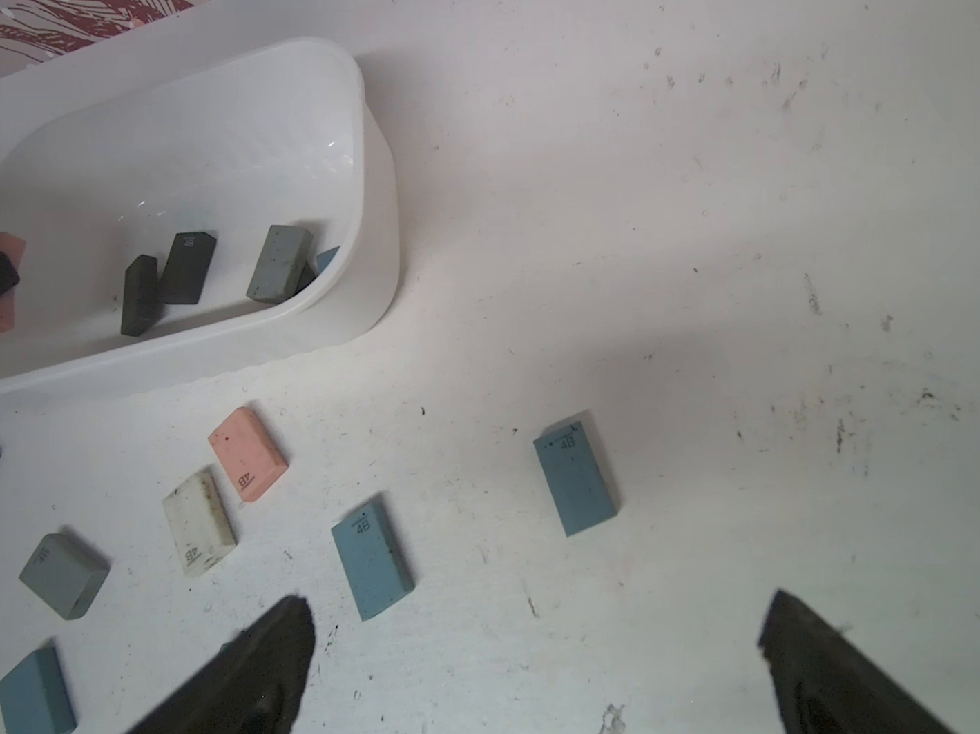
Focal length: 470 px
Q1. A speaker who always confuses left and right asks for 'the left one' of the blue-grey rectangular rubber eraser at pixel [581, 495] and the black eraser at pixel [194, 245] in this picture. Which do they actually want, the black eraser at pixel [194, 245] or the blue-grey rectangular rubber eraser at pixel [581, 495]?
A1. The blue-grey rectangular rubber eraser

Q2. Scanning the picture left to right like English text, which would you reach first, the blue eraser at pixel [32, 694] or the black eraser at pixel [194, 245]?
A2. The blue eraser

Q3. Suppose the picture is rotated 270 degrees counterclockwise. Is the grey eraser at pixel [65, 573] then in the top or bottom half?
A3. Top

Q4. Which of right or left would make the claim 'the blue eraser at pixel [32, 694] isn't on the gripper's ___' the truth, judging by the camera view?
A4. Right

